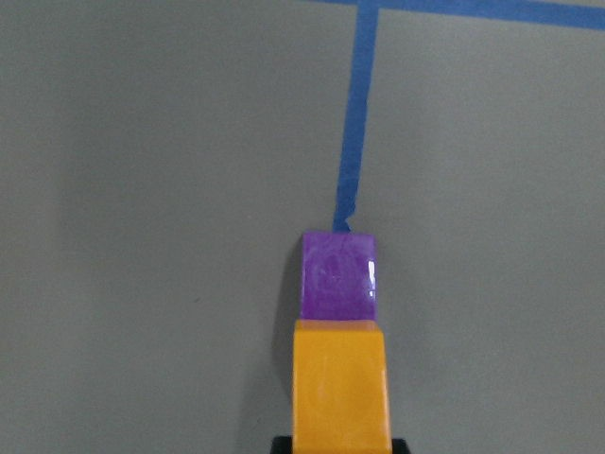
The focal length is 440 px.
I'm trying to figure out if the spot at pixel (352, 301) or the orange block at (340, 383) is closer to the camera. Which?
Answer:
That's the orange block at (340, 383).
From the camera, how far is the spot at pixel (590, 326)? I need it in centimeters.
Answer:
The spot at pixel (590, 326) sits about 21 cm away.
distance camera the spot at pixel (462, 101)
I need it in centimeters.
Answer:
The spot at pixel (462, 101) sits about 20 cm away.
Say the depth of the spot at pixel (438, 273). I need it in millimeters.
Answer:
Somewhere near 207 mm.
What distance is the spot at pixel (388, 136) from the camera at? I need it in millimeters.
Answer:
The camera is 204 mm from the spot at pixel (388, 136).
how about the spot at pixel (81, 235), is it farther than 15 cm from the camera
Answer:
Yes.
